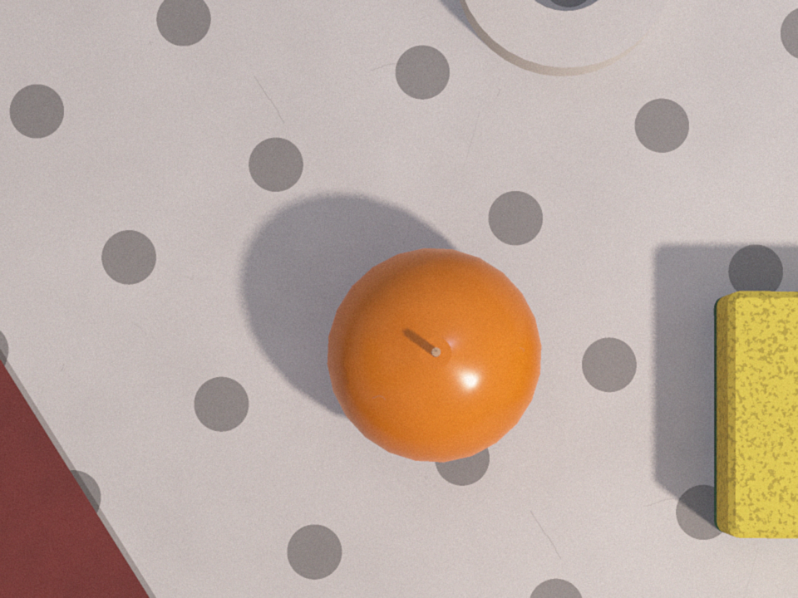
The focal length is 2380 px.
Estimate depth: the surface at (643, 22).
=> 71.9 cm.
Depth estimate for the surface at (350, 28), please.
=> 73.9 cm.
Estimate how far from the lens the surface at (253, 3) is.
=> 73.9 cm.
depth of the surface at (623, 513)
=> 73.2 cm.
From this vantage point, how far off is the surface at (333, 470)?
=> 73.2 cm.
